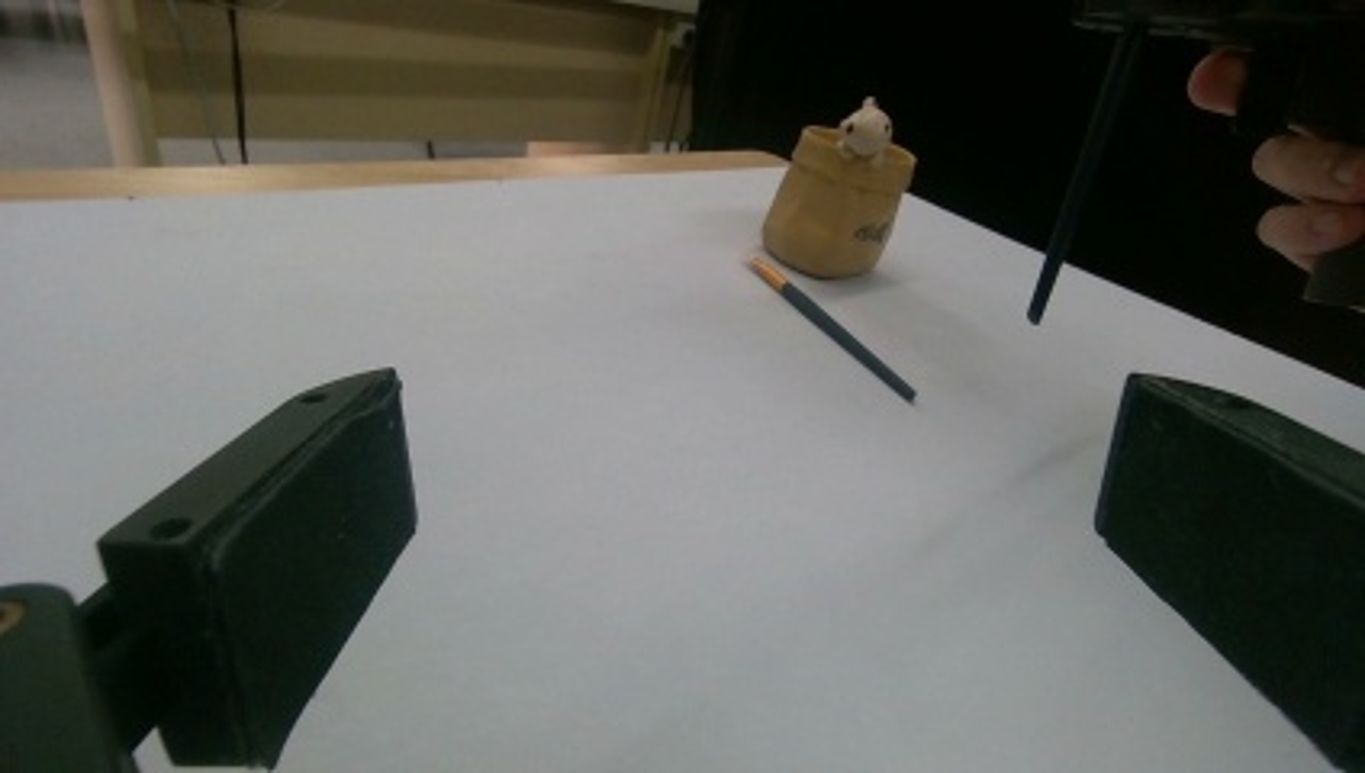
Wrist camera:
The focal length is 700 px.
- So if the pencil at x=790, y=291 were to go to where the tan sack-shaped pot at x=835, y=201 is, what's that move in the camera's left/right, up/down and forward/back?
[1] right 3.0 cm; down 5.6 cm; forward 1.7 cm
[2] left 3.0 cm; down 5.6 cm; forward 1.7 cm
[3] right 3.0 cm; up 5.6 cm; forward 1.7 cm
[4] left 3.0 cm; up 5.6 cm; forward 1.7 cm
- 3
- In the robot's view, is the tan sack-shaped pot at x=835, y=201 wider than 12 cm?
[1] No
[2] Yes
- 1
